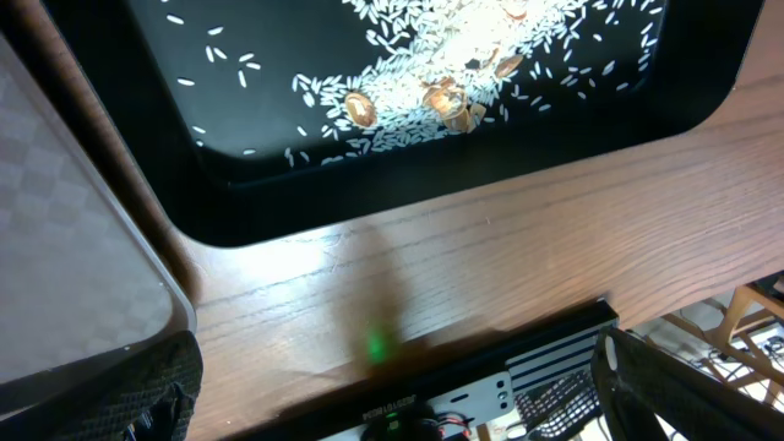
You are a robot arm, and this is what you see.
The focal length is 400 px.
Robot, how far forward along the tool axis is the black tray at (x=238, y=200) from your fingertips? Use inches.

Looks like 4.5 in.

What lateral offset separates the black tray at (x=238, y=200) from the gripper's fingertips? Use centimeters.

Approximately 7.7 cm to the left.

